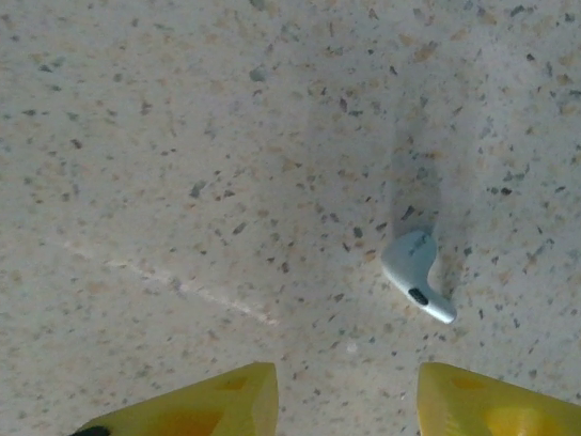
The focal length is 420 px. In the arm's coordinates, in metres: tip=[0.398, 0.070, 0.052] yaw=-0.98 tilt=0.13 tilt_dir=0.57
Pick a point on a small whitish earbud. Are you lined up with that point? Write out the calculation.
Small whitish earbud: pixel (408, 259)
Spot straight below the gripper: (344, 297)
Offset right in the picture ≈ 0.017 m
Offset up in the picture ≈ 0.019 m
Picture right, in the arm's axes = (cos(yaw), sin(yaw)) = (cos(-0.98), sin(-0.98)) = (0.557, -0.830)
Picture up, in the arm's axes = (-sin(yaw), cos(yaw)) = (0.830, 0.557)
Move = offset right × picture right + offset up × picture up = 0.017 × (0.557, -0.830) + 0.019 × (0.830, 0.557) = (0.025, -0.004) m
New position = tip + move = (0.398, 0.070) + (0.025, -0.004) = (0.423, 0.066) m
Distance to move = √(0.025² + (-0.004)²) = 0.025 m
Lined up (within 0.02 m)? 0.025 ≥ 0.02, so no
